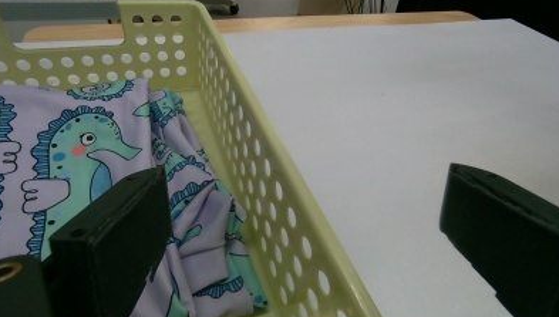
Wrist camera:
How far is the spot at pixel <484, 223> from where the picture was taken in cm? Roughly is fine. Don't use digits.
Eight centimetres

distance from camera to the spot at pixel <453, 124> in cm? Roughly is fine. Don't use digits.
Thirty-two centimetres

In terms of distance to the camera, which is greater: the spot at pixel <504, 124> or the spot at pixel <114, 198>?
The spot at pixel <504, 124>

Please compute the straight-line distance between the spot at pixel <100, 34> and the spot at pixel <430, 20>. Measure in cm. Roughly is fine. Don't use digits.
Fifty-seven centimetres

